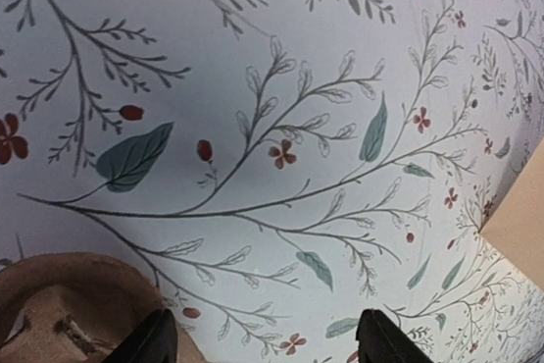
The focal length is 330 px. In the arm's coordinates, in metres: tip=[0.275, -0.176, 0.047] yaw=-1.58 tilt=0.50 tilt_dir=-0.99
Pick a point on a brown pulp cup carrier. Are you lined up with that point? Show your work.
Brown pulp cup carrier: pixel (80, 302)
Spot straight below the gripper: (222, 264)
Offset right in the picture: about -0.061 m
Offset up in the picture: about -0.009 m
Picture right, in the arm's axes = (cos(yaw), sin(yaw)) = (cos(-1.58), sin(-1.58)) = (-0.009, -1.000)
Picture up, in the arm's axes = (-sin(yaw), cos(yaw)) = (1.000, -0.009)
Move = offset right * picture right + offset up * picture up = -0.061 * (-0.009, -1.000) + (-0.009) * (1.000, -0.009) = (-0.008, 0.061) m
Target = tip + move = (0.275, -0.176) + (-0.008, 0.061) = (0.267, -0.115) m
Length of the move = sqrt((-0.008)^2 + 0.061^2) = 0.062 m
Lined up (within 0.02 m)? 0.062 >= 0.02, so no
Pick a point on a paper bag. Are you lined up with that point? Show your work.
Paper bag: pixel (536, 226)
Spot straight below the gripper: (222, 264)
Offset right in the picture: about 0.206 m
Offset up in the picture: about -0.010 m (measured parallel to the ground, though from here the point appears above the landing spot)
Picture right, in the arm's axes = (cos(yaw), sin(yaw)) = (cos(-1.58), sin(-1.58)) = (-0.009, -1.000)
Picture up, in the arm's axes = (-sin(yaw), cos(yaw)) = (1.000, -0.009)
Move = offset right * picture right + offset up * picture up = 0.206 * (-0.009, -1.000) + (-0.010) * (1.000, -0.009) = (-0.012, -0.206) m
Target = tip + move = (0.275, -0.176) + (-0.012, -0.206) = (0.263, -0.382) m
Length of the move = sqrt((-0.012)^2 + (-0.206)^2) = 0.206 m
Lined up (within 0.02 m)? 0.206 >= 0.02, so no
